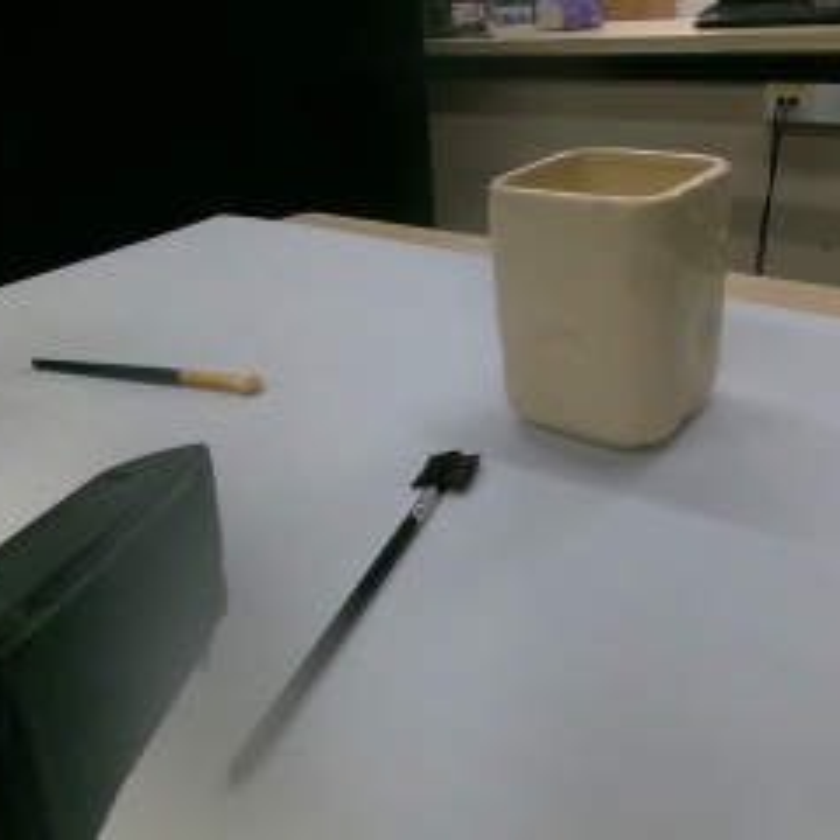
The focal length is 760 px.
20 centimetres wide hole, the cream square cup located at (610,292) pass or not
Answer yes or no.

Yes

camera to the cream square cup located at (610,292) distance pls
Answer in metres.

0.288 metres

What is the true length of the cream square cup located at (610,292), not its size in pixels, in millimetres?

138 millimetres

